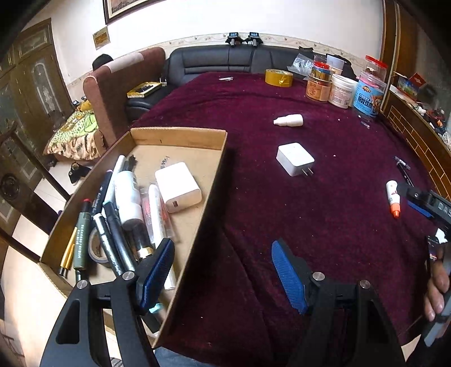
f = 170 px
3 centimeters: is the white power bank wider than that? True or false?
true
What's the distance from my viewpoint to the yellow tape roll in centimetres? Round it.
50
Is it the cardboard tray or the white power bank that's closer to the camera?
white power bank
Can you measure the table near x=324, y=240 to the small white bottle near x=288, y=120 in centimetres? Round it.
26
